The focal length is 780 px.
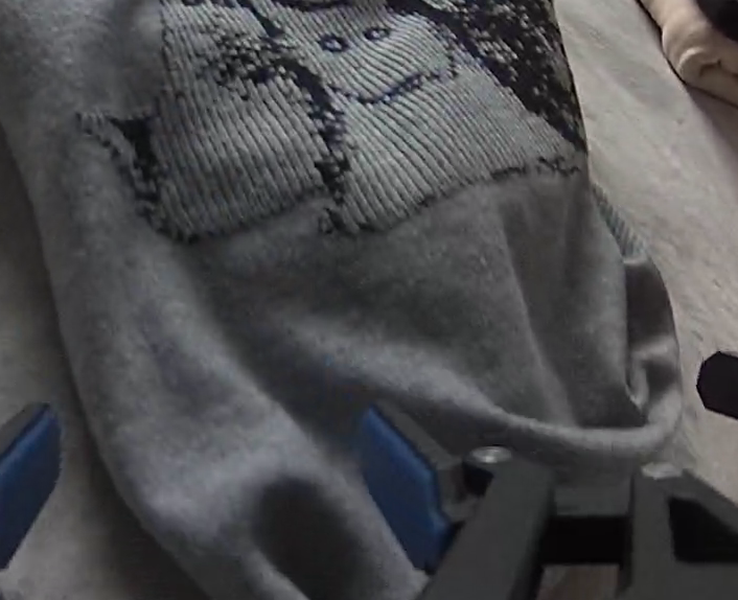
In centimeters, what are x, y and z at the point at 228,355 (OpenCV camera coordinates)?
(-4.0, 1.6, 22.4)

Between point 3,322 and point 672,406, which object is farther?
point 672,406

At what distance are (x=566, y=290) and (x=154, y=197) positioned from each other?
145 millimetres

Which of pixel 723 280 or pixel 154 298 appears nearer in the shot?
pixel 154 298

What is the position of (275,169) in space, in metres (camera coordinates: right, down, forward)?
(-0.029, -0.040, 0.240)

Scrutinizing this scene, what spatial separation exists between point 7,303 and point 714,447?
0.287 meters

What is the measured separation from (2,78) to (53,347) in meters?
0.086

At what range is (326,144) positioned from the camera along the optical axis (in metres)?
0.246

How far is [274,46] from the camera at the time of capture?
0.274 m

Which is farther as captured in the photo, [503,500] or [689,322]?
[689,322]

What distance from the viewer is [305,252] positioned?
0.759 feet

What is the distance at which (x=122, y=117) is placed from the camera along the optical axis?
0.751 feet

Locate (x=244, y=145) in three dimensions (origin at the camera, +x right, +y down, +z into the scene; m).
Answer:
(-0.039, -0.049, 0.243)

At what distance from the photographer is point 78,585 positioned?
17.9 cm

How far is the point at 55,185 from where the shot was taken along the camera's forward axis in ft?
0.673

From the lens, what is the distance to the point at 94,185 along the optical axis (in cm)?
20.7

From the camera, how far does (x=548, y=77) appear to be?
30.6 centimetres

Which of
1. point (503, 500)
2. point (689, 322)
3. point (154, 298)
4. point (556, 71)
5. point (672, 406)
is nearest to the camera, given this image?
point (503, 500)

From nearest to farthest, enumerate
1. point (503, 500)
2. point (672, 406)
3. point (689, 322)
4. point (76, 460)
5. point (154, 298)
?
point (503, 500), point (76, 460), point (154, 298), point (672, 406), point (689, 322)

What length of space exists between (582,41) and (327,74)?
0.248m

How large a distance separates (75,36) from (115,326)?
0.093 meters

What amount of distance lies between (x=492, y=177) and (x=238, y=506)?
0.437ft

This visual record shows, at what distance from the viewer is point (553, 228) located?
271 mm
